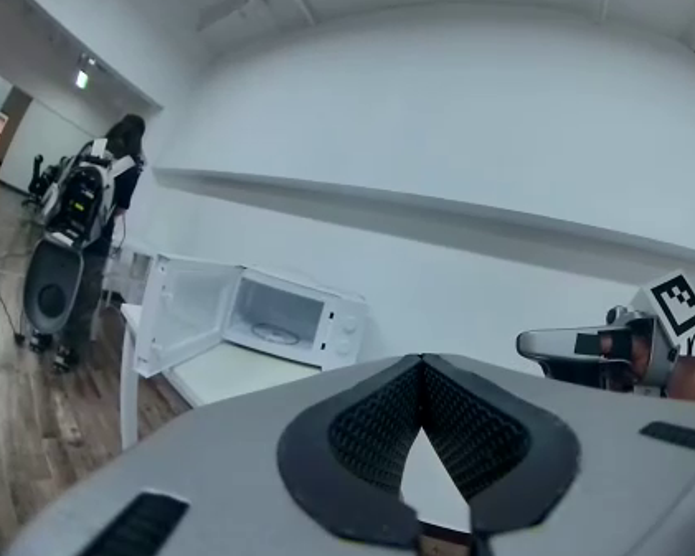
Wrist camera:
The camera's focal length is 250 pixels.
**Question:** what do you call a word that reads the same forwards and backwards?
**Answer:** A palindrome

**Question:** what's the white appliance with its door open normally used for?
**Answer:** Heating food

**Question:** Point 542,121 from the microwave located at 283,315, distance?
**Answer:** 1390 millimetres

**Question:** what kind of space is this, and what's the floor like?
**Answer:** It's a plain indoor room with white walls and a wood-look floor.

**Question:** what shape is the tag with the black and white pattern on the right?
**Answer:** Square

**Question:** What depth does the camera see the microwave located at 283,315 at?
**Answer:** 1092 millimetres

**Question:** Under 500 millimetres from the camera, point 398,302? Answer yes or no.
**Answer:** no

